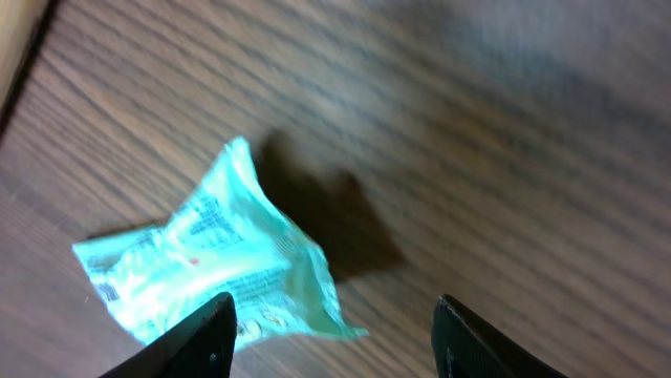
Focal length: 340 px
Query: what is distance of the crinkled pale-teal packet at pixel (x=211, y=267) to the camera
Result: About 5.2 in.
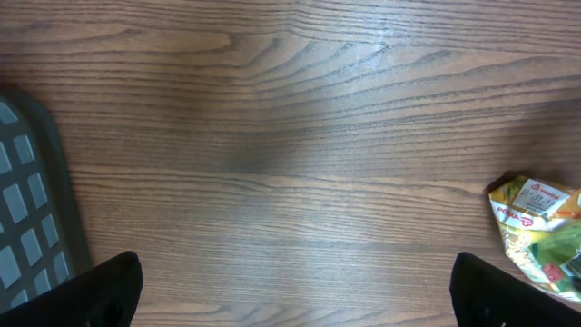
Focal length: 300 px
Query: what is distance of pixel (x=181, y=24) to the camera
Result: About 9.6 in.
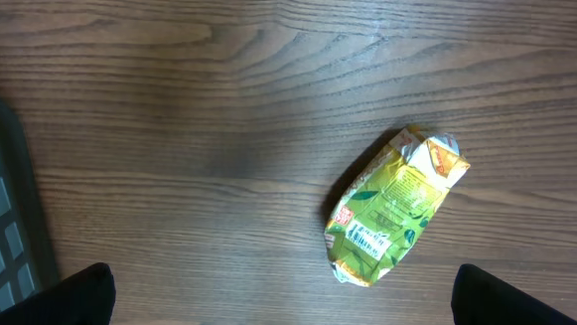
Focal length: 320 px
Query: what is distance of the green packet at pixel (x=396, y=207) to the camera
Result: About 9.7 in.
